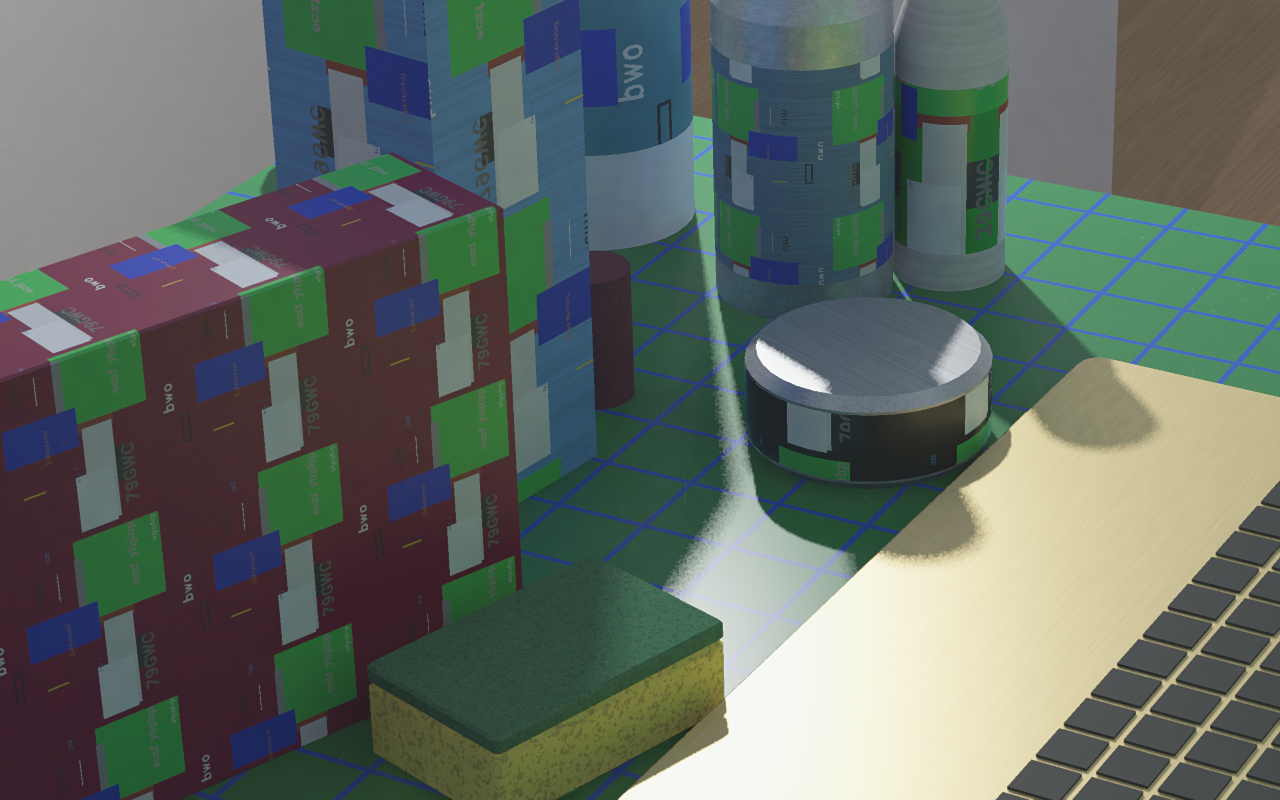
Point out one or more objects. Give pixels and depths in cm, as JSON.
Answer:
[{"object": "sponge", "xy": [547, 686], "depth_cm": 101.7}]

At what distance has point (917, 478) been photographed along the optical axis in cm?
118.0

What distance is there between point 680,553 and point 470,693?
15.1 centimetres

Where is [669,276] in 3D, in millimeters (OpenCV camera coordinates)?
(11, -47, 1338)

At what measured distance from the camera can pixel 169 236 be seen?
3.328 ft

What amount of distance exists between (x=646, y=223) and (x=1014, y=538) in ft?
0.938

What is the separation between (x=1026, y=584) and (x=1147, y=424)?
0.117 metres

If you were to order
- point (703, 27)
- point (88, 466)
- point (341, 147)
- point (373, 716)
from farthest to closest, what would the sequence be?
point (703, 27) → point (341, 147) → point (373, 716) → point (88, 466)

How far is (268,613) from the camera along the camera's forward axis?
1.023m

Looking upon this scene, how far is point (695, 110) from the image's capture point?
3541 millimetres

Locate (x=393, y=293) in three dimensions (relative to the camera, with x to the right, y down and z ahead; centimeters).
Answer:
(-7.1, -3.1, 101.1)

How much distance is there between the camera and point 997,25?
1.282 m

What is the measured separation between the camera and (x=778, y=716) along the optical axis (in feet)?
3.398

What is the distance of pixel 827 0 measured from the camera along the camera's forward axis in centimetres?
124.8

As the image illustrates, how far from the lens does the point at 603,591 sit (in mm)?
1064

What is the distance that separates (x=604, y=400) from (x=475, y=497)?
18.6 cm

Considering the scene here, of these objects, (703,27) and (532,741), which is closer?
(532,741)

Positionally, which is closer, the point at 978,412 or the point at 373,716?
the point at 373,716
